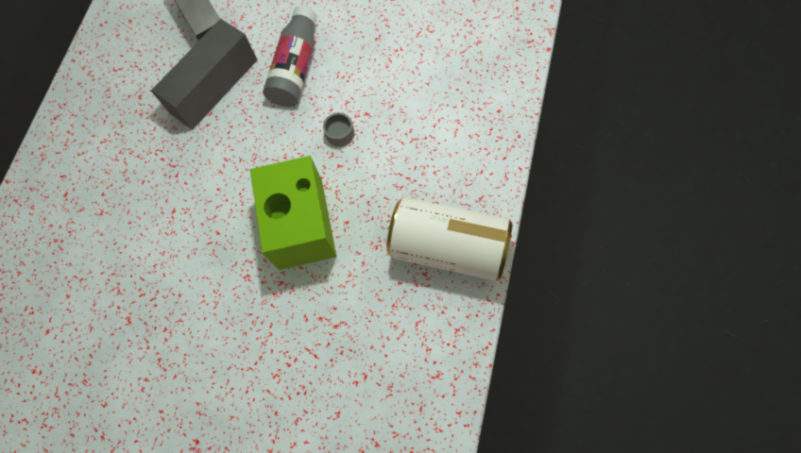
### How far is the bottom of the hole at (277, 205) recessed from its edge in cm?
3.0 cm

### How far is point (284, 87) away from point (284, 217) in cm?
17.6 cm

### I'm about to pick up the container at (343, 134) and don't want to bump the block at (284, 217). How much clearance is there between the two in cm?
4.6 cm

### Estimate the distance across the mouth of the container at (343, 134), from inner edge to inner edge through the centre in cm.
3.0 cm

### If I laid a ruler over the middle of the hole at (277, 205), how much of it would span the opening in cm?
2.9 cm

